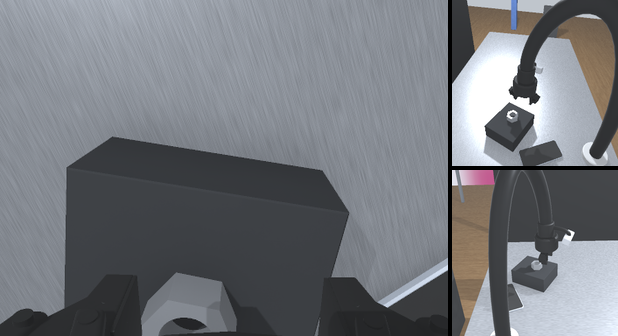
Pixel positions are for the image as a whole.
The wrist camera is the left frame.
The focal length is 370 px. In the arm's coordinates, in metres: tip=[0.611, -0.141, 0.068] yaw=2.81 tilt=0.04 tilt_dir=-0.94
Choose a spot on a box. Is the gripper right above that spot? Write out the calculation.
Box: pixel (205, 229)
Spot straight below the gripper: (234, 217)
Gap right in the image ≈ -0.014 m
Gap up in the image ≈ -0.006 m
Image right, in the arm's axes = (cos(yaw), sin(yaw)) = (cos(2.81), sin(2.81)) = (-0.946, 0.326)
Image up, in the arm's axes = (-sin(yaw), cos(yaw)) = (-0.326, -0.946)
Move = gap right × image right + gap up × image up = -0.014 × (-0.946, 0.326) + (-0.006) × (-0.326, -0.946) = (0.015, 0.001) m
New position = tip + move = (0.611, -0.141) + (0.015, 0.001) = (0.626, -0.140) m
Length of the move = √(0.015² + 0.001²) = 0.015 m
Lined up (within 0.02 m)? 0.015 < 0.02, so yes
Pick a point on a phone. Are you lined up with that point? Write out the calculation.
Phone: pixel (421, 294)
Spot straight below the gripper: (234, 217)
Gap right in the image ≈ 0.117 m
Gap up in the image ≈ -0.076 m
Image right, in the arm's axes = (cos(yaw), sin(yaw)) = (cos(2.81), sin(2.81)) = (-0.946, 0.326)
Image up, in the arm's axes = (-sin(yaw), cos(yaw)) = (-0.326, -0.946)
Move = gap right × image right + gap up × image up = 0.117 × (-0.946, 0.326) + (-0.076) × (-0.326, -0.946) = (-0.086, 0.110) m
New position = tip + move = (0.611, -0.141) + (-0.086, 0.110) = (0.525, -0.031) m
Length of the move = √((-0.086)² + 0.110²) = 0.140 m
Lined up (within 0.02 m)? 0.140 ≥ 0.02, so no
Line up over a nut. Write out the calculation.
Nut: pixel (188, 303)
Spot straight below the gripper: (234, 217)
Gap right in the image ≈ -0.019 m
Gap up in the image ≈ -0.031 m
Image right, in the arm's axes = (cos(yaw), sin(yaw)) = (cos(2.81), sin(2.81)) = (-0.946, 0.326)
Image up, in the arm's axes = (-sin(yaw), cos(yaw)) = (-0.326, -0.946)
Move = gap right × image right + gap up × image up = -0.019 × (-0.946, 0.326) + (-0.031) × (-0.326, -0.946) = (0.028, 0.023) m
New position = tip + move = (0.611, -0.141) + (0.028, 0.023) = (0.639, -0.118) m
Length of the move = √(0.028² + 0.023²) = 0.036 m
Lined up before moving (within 0.02 m)? 0.036 ≥ 0.02, so no
